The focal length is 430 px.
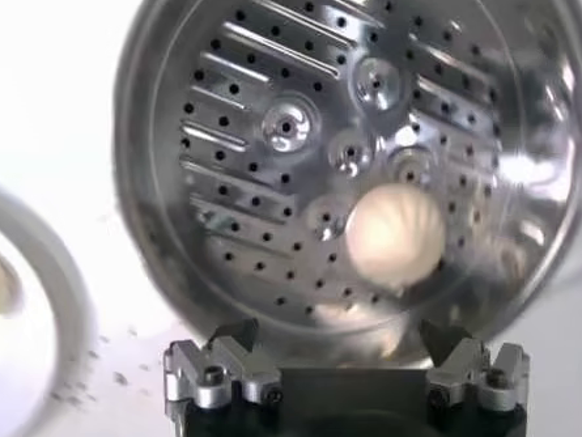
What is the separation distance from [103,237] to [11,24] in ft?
0.686

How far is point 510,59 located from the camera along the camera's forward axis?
30.9 centimetres

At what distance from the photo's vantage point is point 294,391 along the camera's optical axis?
5.99 inches

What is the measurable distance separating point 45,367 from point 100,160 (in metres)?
0.220

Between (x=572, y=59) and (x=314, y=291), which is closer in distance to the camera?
(x=572, y=59)

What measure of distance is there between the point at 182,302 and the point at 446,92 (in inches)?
9.52

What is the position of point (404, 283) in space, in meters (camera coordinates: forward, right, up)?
(0.310, 0.084, -0.048)

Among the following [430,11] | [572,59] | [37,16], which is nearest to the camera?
[572,59]

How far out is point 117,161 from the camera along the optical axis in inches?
9.20

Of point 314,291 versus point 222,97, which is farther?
point 314,291

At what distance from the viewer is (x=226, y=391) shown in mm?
146

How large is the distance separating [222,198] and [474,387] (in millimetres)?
217

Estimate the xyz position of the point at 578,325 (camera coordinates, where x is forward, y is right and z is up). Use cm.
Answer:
(55.6, 39.6, -14.6)

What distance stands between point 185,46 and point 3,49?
22.9cm

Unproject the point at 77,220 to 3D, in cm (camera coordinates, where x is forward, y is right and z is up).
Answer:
(44.8, -21.5, -0.2)

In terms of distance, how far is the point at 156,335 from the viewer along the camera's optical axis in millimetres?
485

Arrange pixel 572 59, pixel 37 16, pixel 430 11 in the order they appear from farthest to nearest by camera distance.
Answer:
1. pixel 37 16
2. pixel 430 11
3. pixel 572 59

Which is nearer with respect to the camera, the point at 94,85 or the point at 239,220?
the point at 239,220

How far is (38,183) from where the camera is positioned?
436 mm

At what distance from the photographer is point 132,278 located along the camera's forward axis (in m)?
0.468

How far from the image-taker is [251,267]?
1.089 feet

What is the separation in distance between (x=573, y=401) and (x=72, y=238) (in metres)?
0.691

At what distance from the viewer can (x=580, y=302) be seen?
0.547 meters
